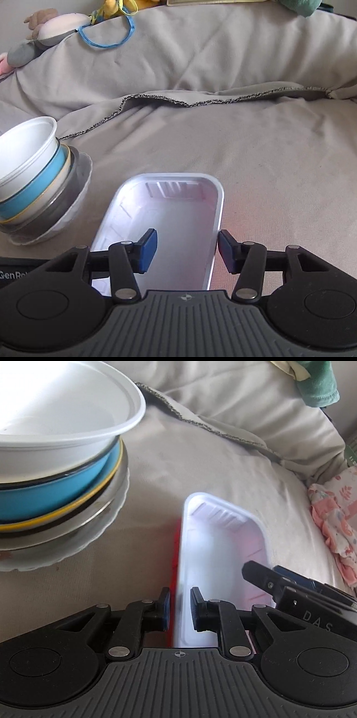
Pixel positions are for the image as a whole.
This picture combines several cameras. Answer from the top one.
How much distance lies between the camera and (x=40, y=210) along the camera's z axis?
194 millimetres

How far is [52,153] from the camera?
0.700 ft

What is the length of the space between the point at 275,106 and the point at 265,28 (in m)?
0.236

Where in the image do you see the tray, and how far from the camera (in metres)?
(175, 209), 0.199 metres

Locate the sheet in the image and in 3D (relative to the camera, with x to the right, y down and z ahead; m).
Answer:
(280, 165), at (0.139, -0.019, 0.256)

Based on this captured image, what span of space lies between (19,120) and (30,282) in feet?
2.769

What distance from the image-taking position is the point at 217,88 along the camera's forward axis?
51.2 centimetres

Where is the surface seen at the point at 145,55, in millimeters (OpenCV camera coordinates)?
(-90, -323, 466)

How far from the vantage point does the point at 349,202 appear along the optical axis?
0.187 meters

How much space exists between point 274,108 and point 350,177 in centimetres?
21.7

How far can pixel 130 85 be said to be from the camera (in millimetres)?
520

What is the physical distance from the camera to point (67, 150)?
25.1cm

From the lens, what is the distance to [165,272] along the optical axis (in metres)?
0.155

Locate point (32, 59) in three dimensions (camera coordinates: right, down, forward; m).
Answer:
(-0.510, -0.416, 0.482)

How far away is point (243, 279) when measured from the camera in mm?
63

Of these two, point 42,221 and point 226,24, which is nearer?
point 42,221

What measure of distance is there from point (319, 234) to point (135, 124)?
1.279ft

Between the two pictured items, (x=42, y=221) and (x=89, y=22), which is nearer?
(x=42, y=221)

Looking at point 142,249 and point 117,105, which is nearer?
point 142,249
